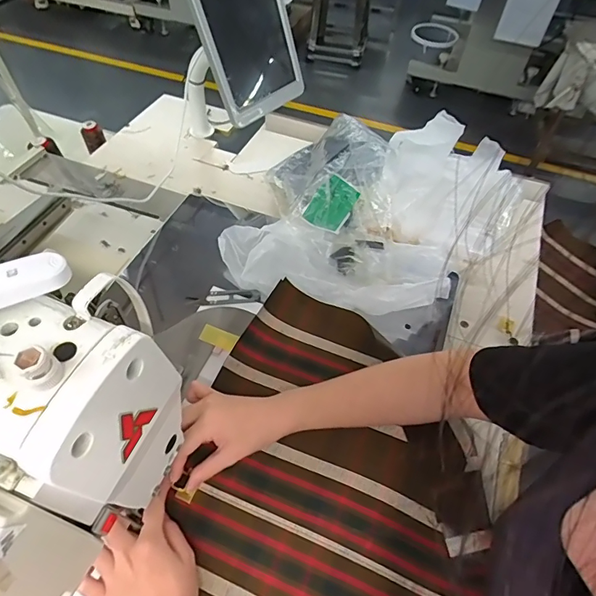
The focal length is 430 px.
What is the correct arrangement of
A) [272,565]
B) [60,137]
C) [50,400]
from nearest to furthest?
[50,400]
[272,565]
[60,137]

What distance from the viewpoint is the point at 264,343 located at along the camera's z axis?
1.774ft

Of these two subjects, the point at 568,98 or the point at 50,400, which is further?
the point at 568,98

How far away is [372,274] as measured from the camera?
24.32 inches

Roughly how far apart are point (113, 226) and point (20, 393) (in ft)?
1.621

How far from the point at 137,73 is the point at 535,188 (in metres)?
2.318

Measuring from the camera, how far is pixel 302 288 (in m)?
0.589

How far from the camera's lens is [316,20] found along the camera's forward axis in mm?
2508

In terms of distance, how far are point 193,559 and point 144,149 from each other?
0.693 meters

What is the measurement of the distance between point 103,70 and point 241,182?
88.21 inches

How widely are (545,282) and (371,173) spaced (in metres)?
0.713

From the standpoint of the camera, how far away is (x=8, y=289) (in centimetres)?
25.0

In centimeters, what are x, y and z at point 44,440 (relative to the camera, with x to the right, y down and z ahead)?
(-13.2, 7.4, 22.4)

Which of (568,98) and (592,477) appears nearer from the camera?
(592,477)

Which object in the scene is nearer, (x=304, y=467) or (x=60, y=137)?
(x=304, y=467)

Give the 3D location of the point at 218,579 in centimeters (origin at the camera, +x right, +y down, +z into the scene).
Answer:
(-7.4, 26.1, 40.0)

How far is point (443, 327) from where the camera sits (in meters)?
0.582

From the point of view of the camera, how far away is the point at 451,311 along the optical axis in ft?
2.032

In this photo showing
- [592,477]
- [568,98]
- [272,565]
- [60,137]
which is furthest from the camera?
[568,98]

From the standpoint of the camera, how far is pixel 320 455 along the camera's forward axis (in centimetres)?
47.0

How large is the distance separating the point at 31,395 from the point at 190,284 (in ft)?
1.385

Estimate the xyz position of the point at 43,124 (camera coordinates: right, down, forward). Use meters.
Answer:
(-0.562, -0.384, 0.952)

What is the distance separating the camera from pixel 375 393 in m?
0.448
